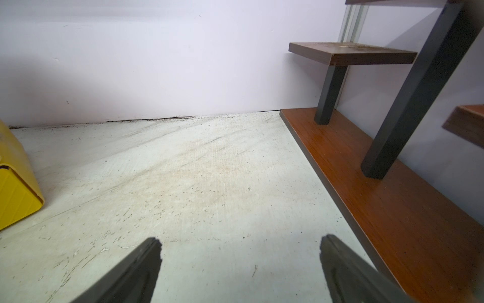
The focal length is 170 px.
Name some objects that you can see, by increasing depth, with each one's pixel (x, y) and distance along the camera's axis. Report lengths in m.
brown wooden shelf: [412, 234]; 0.197 m
brown wooden shelf: [329, 53]; 0.248 m

